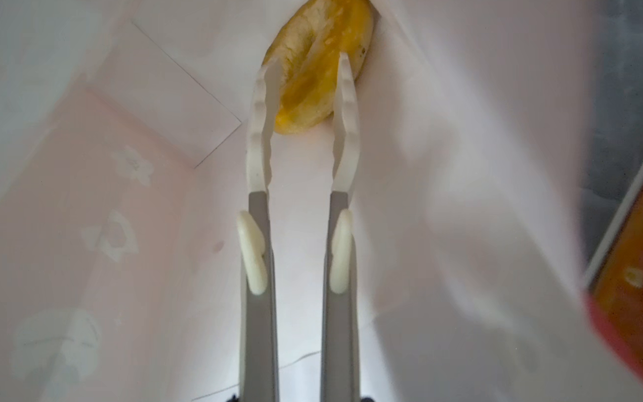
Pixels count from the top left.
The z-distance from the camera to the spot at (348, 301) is 9.4 cm.
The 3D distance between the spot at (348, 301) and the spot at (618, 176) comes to 15.7 cm.
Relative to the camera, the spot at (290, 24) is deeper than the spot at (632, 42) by 5.2 cm.
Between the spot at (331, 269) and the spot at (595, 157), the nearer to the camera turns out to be the spot at (331, 269).
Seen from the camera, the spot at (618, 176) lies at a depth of 17.0 cm.
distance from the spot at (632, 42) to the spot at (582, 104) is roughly 3.3 cm
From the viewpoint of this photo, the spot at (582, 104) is 18.4 cm away.
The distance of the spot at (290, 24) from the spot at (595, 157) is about 18.9 cm.
